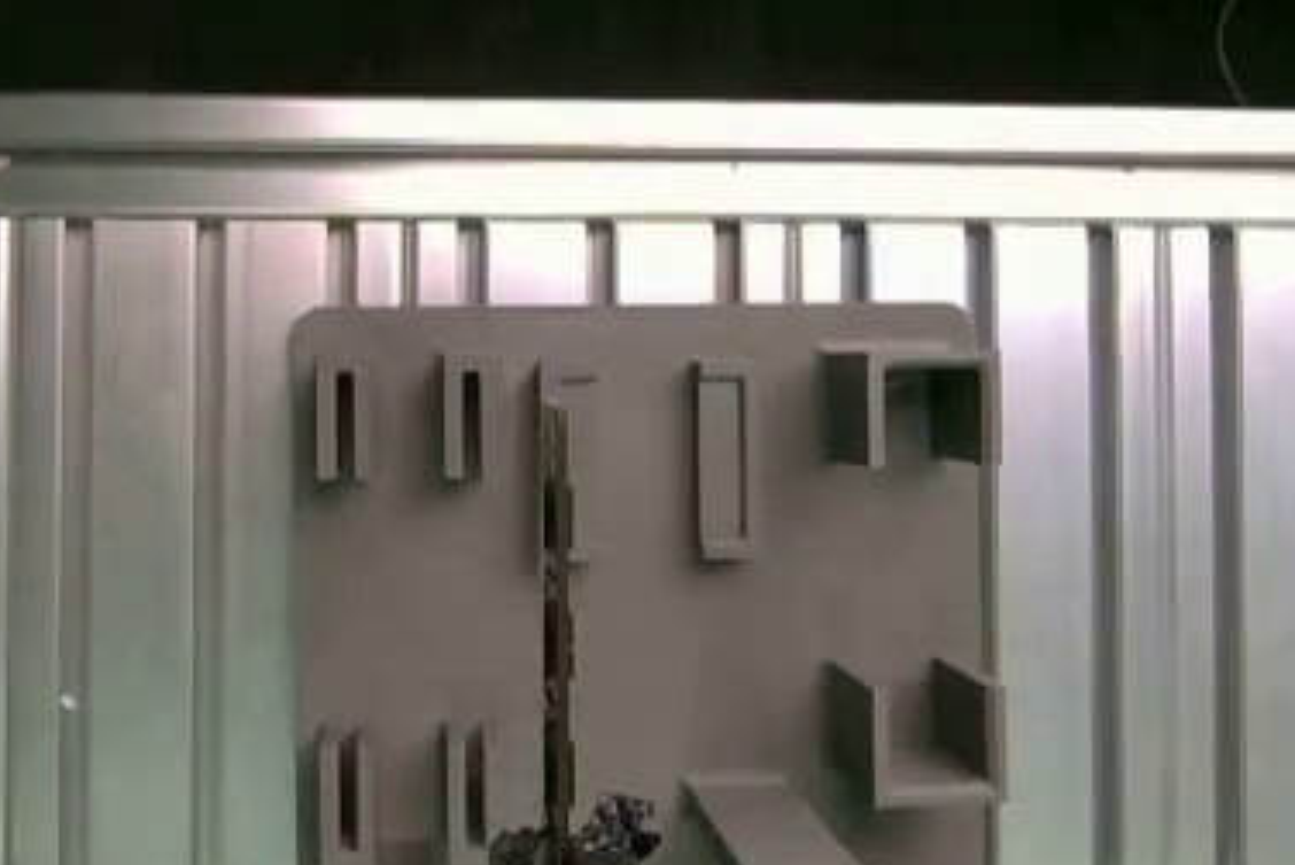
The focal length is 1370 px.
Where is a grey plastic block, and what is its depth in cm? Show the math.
Pixel: (886, 394)
Opposite edges: (824, 406), (993, 406)
Size in pixels = 993 - 824 = 169 px
True size ≈ 4.7 cm
Distance = focal length * true size / size in pixels = 1370 * 4.7 / 169 = 38.1 cm
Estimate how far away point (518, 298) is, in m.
0.415
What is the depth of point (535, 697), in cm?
40.7
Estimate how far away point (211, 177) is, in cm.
41.3
